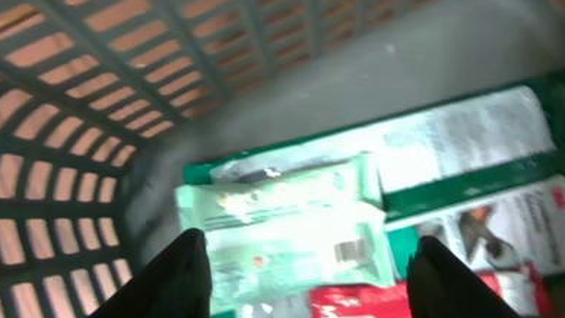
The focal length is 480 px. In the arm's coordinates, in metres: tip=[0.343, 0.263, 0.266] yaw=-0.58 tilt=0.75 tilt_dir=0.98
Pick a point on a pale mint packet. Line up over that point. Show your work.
Pale mint packet: pixel (291, 225)
Going straight down, the gripper lands at: (305, 245)
Error right in the picture ≈ -0.009 m
Error up in the picture ≈ 0.012 m
Picture right, in the arm's axes = (cos(yaw), sin(yaw)) = (cos(-0.58), sin(-0.58)) = (0.836, -0.548)
Picture up, in the arm's axes = (-sin(yaw), cos(yaw)) = (0.548, 0.836)
Move = error right * picture right + error up * picture up = -0.009 * (0.836, -0.548) + 0.012 * (0.548, 0.836) = (-0.001, 0.015) m
Goal = tip + move = (0.343, 0.263) + (-0.001, 0.015) = (0.342, 0.278) m
Length of the move = sqrt((-0.001)^2 + 0.015^2) = 0.015 m
Lined up already (within 0.02 m)? 0.015 < 0.02, so yes
